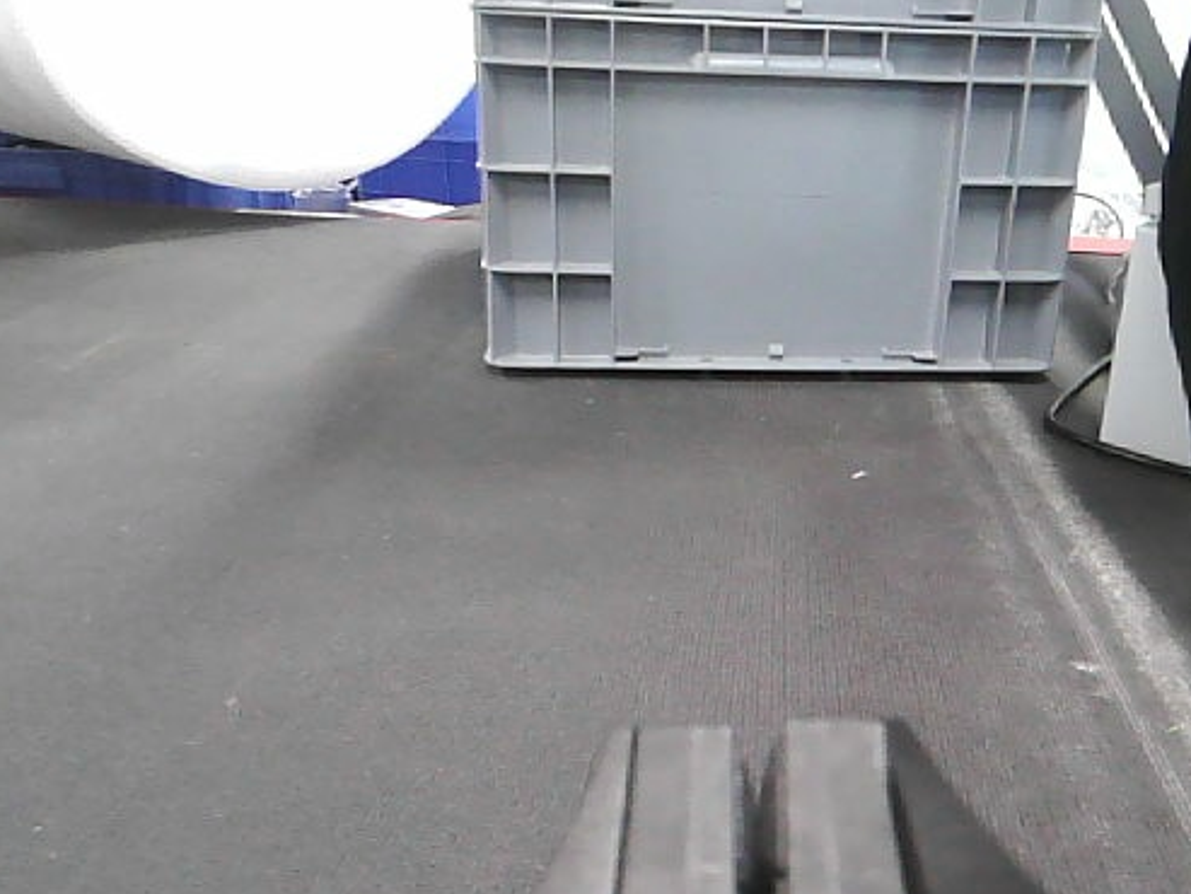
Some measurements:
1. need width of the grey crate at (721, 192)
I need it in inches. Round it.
around 9 in
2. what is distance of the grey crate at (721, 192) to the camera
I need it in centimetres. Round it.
around 79 cm
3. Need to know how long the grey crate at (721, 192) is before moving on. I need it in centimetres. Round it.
around 38 cm
